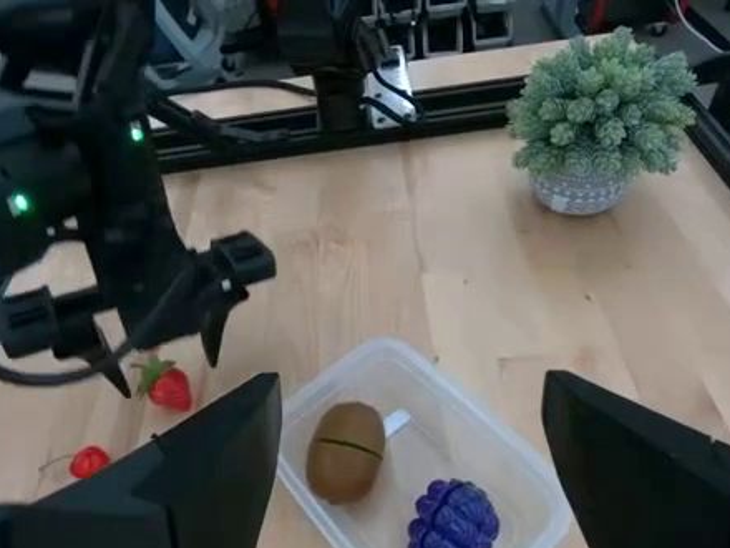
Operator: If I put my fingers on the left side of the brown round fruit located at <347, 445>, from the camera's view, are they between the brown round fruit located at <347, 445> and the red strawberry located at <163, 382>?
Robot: Yes
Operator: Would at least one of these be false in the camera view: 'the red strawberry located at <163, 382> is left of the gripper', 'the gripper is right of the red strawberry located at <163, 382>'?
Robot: No
